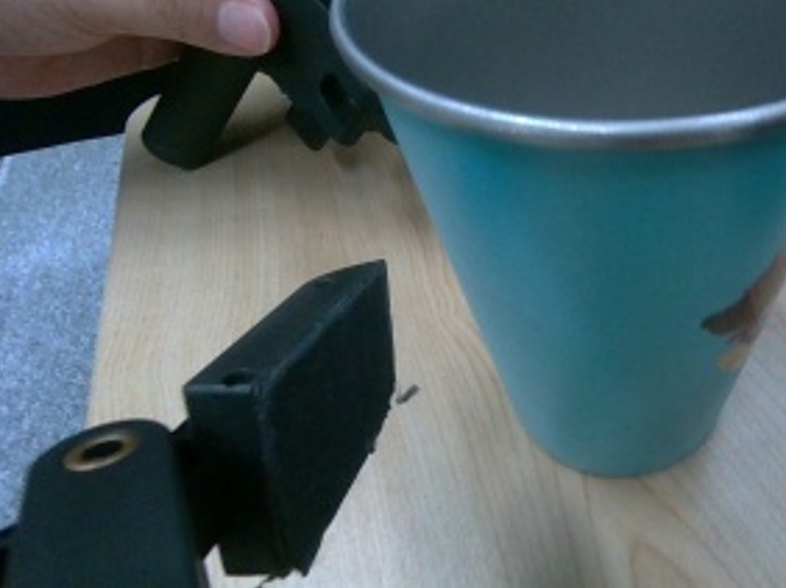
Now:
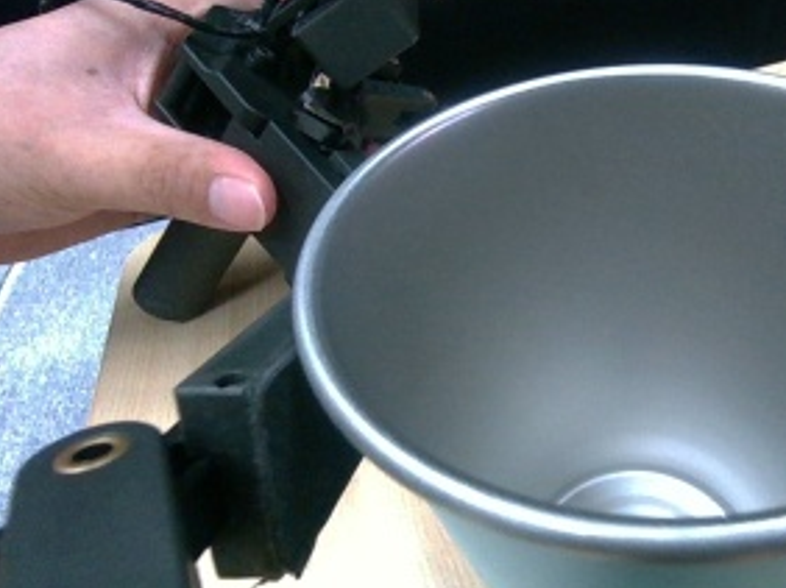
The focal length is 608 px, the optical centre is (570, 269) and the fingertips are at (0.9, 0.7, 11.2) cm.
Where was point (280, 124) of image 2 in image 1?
out of view
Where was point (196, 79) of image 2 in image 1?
out of view
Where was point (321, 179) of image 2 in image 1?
[318, 11]
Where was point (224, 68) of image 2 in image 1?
out of view
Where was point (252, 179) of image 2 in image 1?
[257, 3]
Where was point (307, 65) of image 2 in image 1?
out of view
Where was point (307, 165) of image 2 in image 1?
out of view
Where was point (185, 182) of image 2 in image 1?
[194, 4]
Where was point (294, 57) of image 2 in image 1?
out of view
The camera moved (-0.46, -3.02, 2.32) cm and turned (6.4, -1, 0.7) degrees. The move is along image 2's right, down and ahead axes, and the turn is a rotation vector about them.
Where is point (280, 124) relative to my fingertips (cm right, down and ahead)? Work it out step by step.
Match in image 1: out of view, so can't triangulate
Depth by eye ≈ 16.2 cm
Right of the camera = (x - centre x) * depth / focal length = (280 - 570) * 16.2 / 608 = -7.7 cm
Down from the camera = (y - centre y) * depth / focal length = (124 - 269) * 16.2 / 608 = -3.9 cm
From the fingertips = (right, down, depth) - fingertips = (-7.7, -3.9, 16.2) - (0.9, 0.7, 11.2) = (-8.6, -4.6, 5.0) cm
Between the fingers? no
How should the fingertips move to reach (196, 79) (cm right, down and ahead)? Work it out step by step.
Match in image 1: out of view, so can't triangulate
Depth by eye ≈ 16.9 cm
Right of the camera = (x - centre x) * depth / focal length = (196 - 570) * 16.9 / 608 = -10.4 cm
Down from the camera = (y - centre y) * depth / focal length = (79 - 269) * 16.9 / 608 = -5.3 cm
From the fingertips = (right, down, depth) - fingertips = (-10.4, -5.3, 16.9) - (0.9, 0.7, 11.2) = (-11.3, -6.0, 5.7) cm
Between the fingers? no
